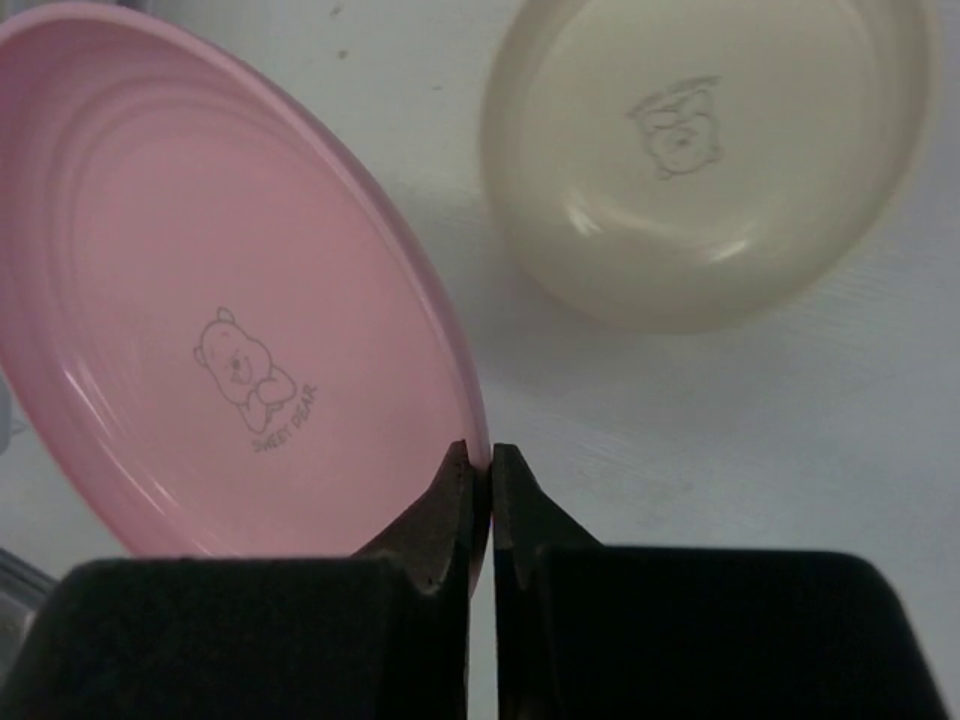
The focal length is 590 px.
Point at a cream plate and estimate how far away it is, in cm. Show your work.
Pixel: (704, 150)
Edge pixels: (483, 166), (911, 166)
Apparent size = 911 - 483 = 428 px
Real size ≈ 20.2 cm
Distance = focal length · real size / apparent size = 590 · 20.2 / 428 = 27.8 cm
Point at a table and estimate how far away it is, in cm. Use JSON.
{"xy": [735, 443], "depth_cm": 32.7}
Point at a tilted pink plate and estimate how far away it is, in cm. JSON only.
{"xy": [225, 300], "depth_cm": 17.5}
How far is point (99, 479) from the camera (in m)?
0.218
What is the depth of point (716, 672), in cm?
3.0
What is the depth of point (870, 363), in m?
0.300
